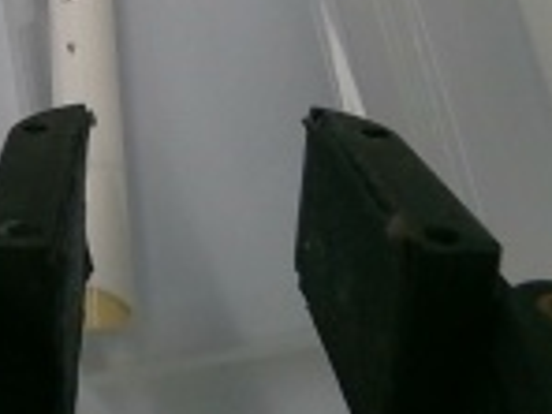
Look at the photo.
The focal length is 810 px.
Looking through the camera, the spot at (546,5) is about 139 millimetres away.
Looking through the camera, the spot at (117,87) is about 157 millimetres away.
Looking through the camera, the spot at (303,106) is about 170 millimetres away.
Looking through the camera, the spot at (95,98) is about 151 millimetres away.
